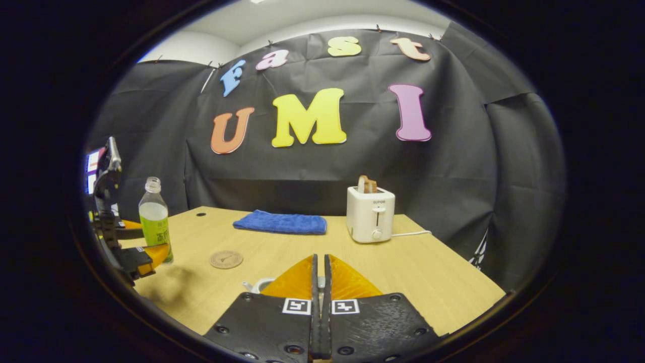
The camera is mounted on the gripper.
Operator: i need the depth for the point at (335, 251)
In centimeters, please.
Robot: 41.3
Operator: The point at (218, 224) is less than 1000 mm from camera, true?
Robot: Yes
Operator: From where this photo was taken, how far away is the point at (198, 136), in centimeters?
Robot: 78.2
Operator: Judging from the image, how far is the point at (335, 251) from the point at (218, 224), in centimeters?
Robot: 48.7
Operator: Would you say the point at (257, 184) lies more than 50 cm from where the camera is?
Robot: Yes
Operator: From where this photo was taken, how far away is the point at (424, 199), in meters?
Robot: 0.618
